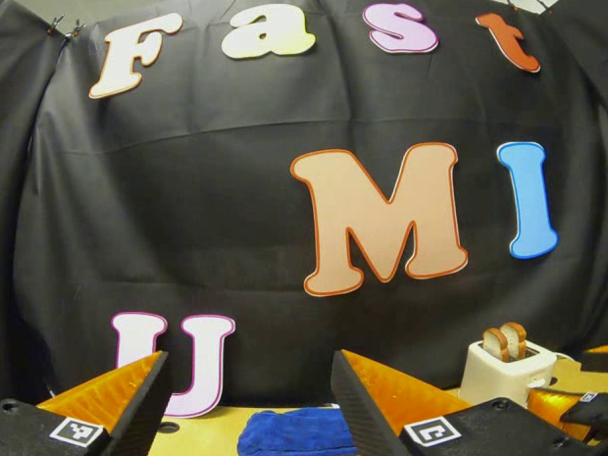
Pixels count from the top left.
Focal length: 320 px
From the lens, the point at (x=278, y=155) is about 61 centimeters away.
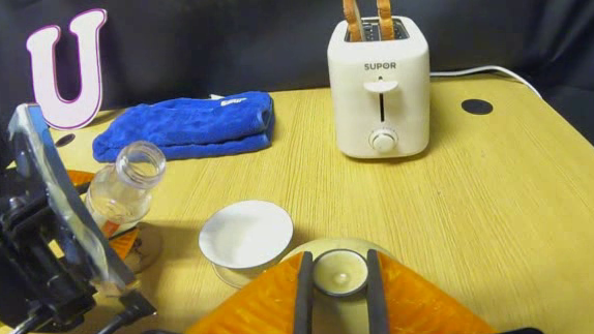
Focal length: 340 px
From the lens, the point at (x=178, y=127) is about 57 centimeters away.
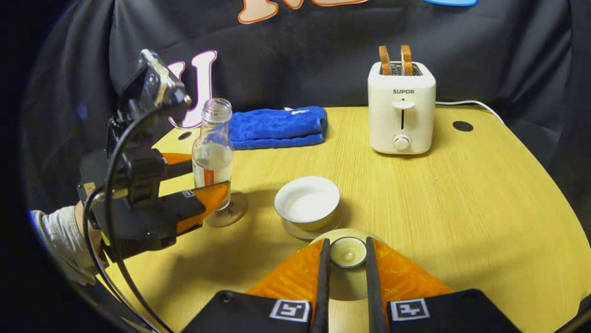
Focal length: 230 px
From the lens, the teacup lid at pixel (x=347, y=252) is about 13 centimeters away.
